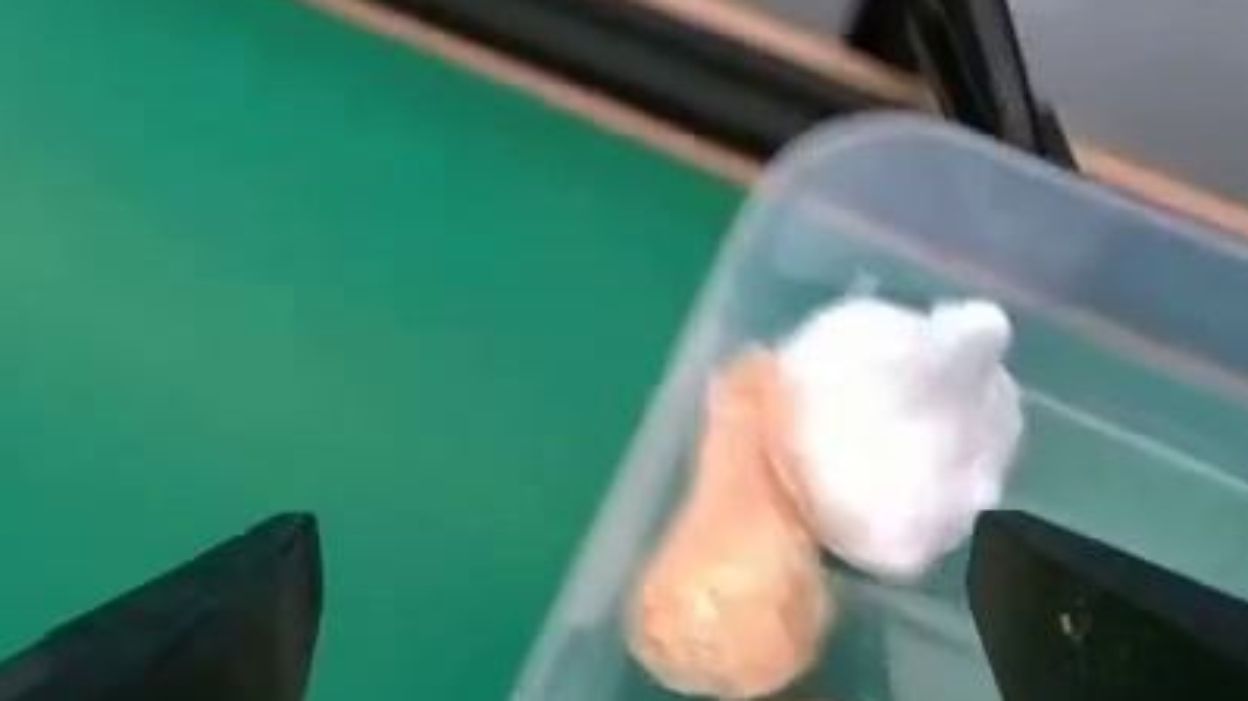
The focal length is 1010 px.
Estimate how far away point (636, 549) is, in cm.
19.1
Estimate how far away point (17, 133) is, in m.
0.28
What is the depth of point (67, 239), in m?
0.27
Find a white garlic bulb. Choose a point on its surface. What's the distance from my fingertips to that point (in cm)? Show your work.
Where the fingertips would meet: at (635, 565), depth ≈ 10.9 cm
White garlic bulb: at (902, 386), depth ≈ 18.4 cm
Ahead = object depth − fingertip depth = 18.4 − 10.9 = 7.5 cm
Right of the fingertips ≈ 5.7 cm
Down from the fingertips ≈ -2.0 cm
Total distance = √(ahead² + right² + down²) = √(7.5² + 5.7² + (-2.0)²) = 9.6 cm
